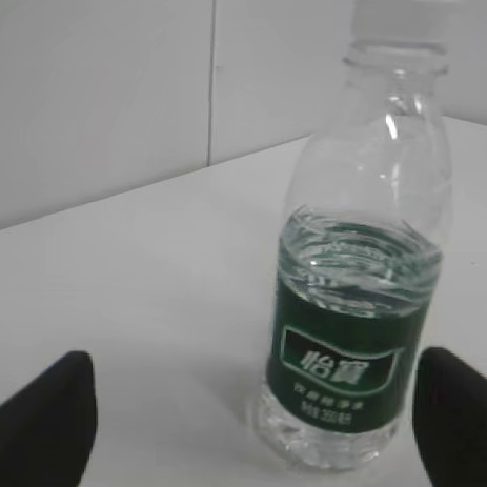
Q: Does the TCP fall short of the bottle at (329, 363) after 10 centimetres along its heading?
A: nope
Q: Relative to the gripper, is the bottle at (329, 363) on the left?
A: nope
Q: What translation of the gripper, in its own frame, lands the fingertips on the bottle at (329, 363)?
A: 2.7 centimetres right; 3.3 centimetres down; 5.7 centimetres forward
